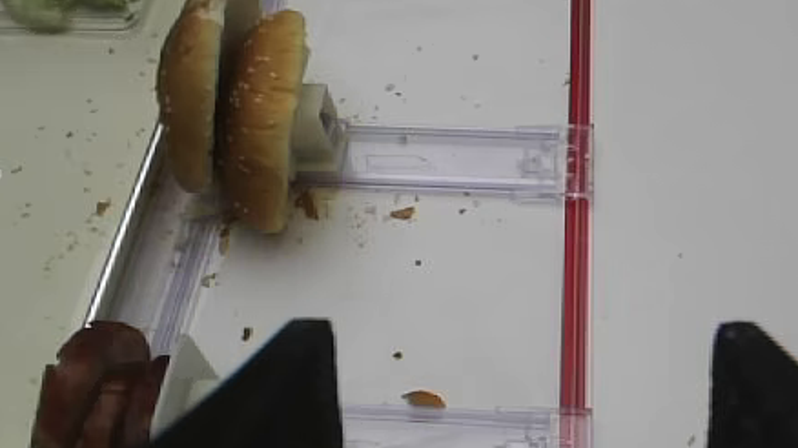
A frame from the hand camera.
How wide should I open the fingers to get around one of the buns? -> 2.6 cm
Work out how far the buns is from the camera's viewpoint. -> 33.5 cm
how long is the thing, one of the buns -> 8.7 cm
